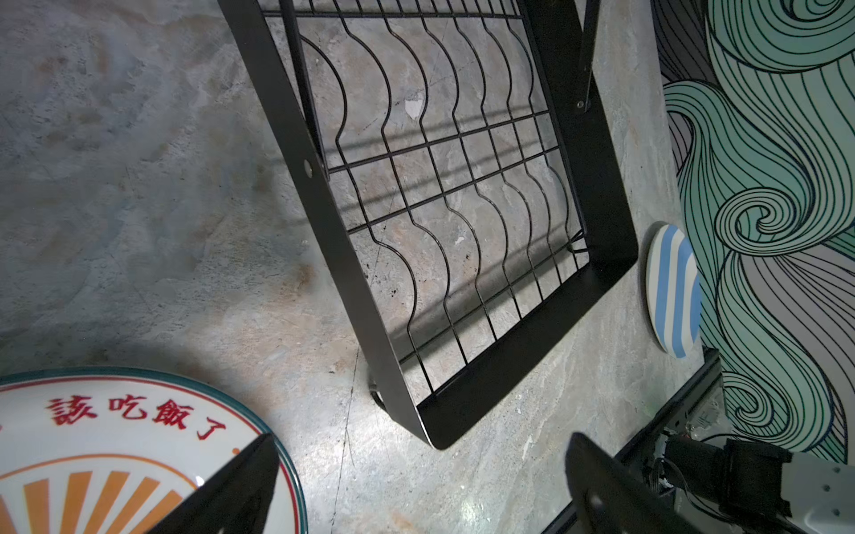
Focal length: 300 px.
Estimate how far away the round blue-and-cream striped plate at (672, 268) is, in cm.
45.5
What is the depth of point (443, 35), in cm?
25.7
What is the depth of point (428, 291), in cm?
23.9
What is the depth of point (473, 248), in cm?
26.3
